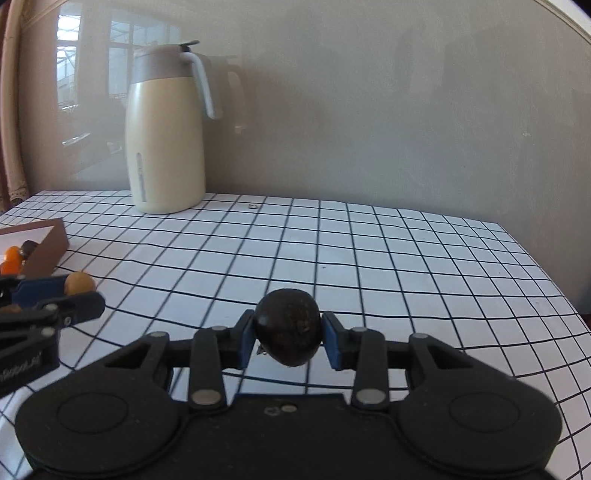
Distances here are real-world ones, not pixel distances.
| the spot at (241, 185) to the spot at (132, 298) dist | 0.330 m |
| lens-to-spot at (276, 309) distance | 0.130 m |
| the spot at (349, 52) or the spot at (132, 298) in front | The spot at (132, 298) |
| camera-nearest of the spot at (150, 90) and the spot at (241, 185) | The spot at (150, 90) |
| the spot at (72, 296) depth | 0.124 m |
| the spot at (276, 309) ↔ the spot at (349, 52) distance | 0.457 m |
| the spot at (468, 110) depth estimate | 0.410 m |
